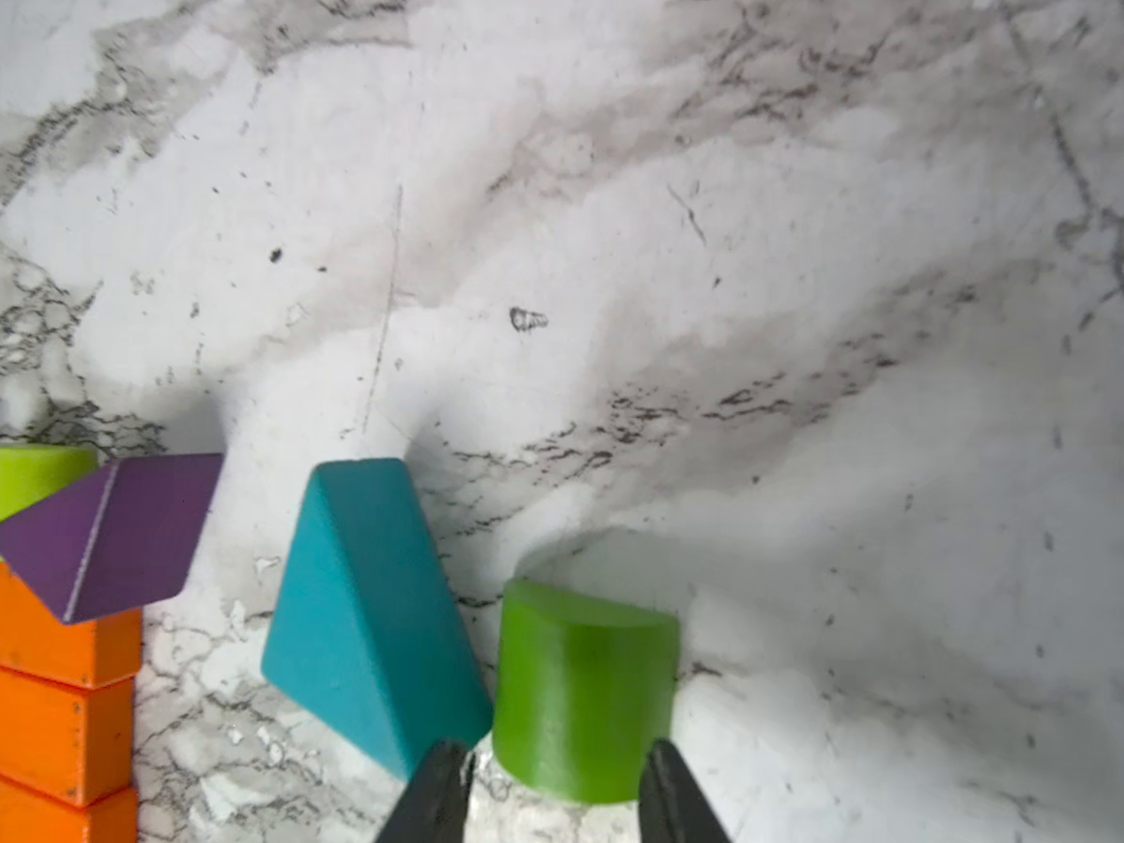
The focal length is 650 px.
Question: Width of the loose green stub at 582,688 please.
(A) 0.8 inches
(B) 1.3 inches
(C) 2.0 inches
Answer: B

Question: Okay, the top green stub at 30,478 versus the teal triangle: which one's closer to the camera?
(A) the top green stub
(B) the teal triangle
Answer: B

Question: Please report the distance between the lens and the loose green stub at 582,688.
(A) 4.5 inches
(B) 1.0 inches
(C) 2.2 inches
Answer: A

